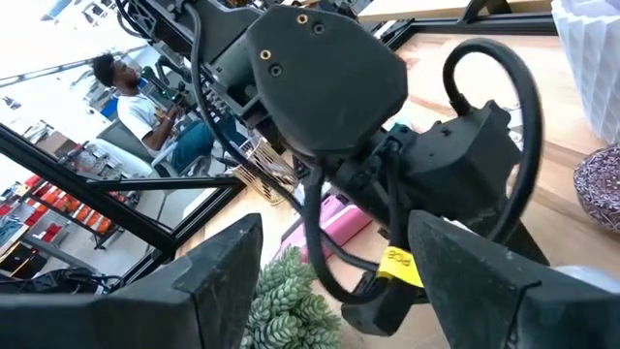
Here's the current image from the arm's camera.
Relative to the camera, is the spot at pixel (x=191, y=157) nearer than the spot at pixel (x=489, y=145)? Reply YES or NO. NO
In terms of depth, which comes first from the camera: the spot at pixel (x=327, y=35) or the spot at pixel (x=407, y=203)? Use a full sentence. Of the spot at pixel (x=327, y=35) and the spot at pixel (x=407, y=203), the one in front from the camera's view is the spot at pixel (x=327, y=35).
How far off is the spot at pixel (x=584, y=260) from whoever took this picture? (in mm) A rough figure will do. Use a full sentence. From the lens, the spot at pixel (x=584, y=260) is about 208 mm away.
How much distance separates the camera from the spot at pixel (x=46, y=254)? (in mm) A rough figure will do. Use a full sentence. In this image, the depth of the spot at pixel (x=46, y=254) is roughly 3498 mm.
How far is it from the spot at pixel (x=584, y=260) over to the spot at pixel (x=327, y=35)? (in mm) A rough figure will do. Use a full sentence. The spot at pixel (x=327, y=35) lies at a distance from the spot at pixel (x=584, y=260) of about 223 mm.
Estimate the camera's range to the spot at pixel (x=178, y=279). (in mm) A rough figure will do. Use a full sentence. The spot at pixel (x=178, y=279) is at a depth of 61 mm.
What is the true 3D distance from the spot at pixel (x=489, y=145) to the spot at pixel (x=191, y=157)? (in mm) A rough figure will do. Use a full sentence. The distance separating the spot at pixel (x=489, y=145) and the spot at pixel (x=191, y=157) is roughly 2586 mm.
